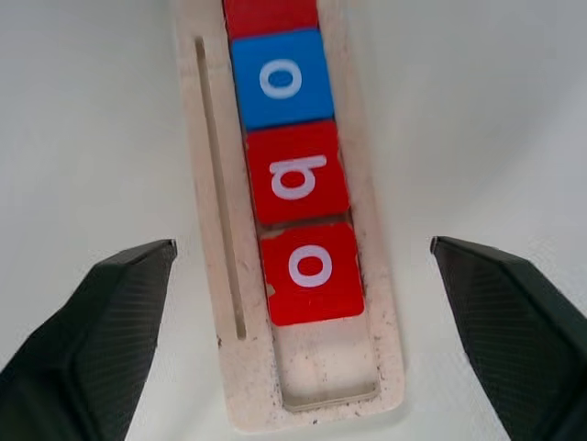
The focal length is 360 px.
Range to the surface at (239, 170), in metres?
0.119 metres
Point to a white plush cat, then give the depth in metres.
can't see any white plush cat
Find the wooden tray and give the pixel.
(213, 277)
